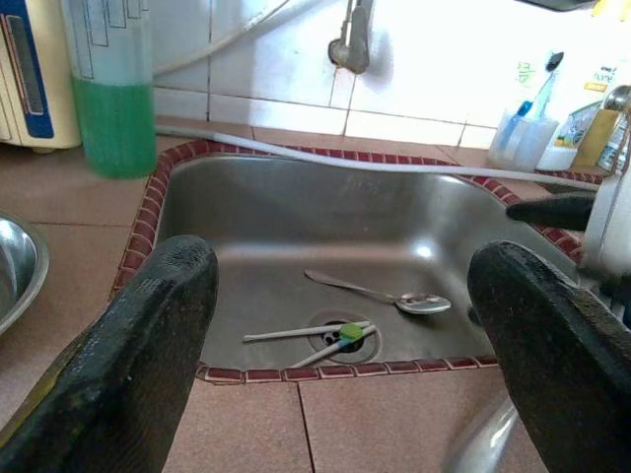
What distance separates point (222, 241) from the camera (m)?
0.487m or so.
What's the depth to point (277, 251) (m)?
It's roughly 0.520m from the lens.
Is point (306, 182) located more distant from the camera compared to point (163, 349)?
yes
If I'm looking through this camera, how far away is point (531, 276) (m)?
Point (531, 276) sits about 0.079m away.
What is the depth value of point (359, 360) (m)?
About 0.428m from the camera.
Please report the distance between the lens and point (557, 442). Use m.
About 0.070m from the camera.
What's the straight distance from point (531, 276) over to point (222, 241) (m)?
About 0.438m.
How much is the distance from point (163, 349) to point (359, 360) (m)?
Straight line: 0.384m.
